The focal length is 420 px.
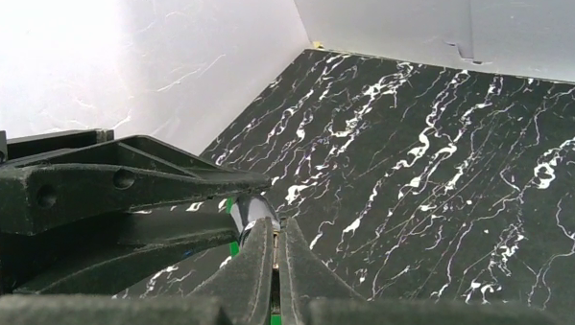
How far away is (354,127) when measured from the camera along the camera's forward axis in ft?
2.366

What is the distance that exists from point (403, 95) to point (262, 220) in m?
0.644

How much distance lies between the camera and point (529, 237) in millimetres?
483

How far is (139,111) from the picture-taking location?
76.4 centimetres

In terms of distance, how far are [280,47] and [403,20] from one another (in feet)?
0.956

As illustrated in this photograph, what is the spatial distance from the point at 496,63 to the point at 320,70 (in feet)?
1.109

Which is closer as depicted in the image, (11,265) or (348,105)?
(11,265)

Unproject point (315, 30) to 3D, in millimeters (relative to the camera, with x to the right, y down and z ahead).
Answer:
(63, -300, 953)

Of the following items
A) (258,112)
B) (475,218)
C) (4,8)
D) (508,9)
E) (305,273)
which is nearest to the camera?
(305,273)

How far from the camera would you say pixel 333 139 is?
722 mm

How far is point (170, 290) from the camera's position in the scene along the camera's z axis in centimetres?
62.2

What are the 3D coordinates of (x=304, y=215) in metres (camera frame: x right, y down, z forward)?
(0.026, 0.080, 0.629)

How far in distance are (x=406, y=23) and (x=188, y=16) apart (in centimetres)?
40.2

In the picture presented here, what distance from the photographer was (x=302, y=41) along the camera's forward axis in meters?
0.978

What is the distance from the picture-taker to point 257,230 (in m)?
0.130

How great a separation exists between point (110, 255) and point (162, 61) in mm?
655

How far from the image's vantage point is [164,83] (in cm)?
78.3

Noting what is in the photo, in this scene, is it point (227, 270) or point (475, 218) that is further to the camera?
point (475, 218)

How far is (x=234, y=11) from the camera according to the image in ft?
2.758

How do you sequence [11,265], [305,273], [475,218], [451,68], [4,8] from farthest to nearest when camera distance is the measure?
[451,68] > [4,8] > [475,218] > [11,265] > [305,273]

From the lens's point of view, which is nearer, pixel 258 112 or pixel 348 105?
pixel 348 105

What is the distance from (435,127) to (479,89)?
103 mm

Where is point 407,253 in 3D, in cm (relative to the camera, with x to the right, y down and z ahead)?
(15.2, 11.6, 52.5)
